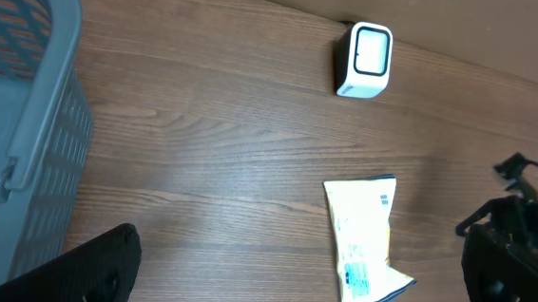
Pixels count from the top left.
Along the approach vector, what's the offset from the TCP to the basket seen at (40, 107)?
Answer:
About 11.0 centimetres.
Compute the lateral displacement of the basket seen at (40, 107) from the center of the fingertips.
Answer:
Maybe 16.2 centimetres to the left.
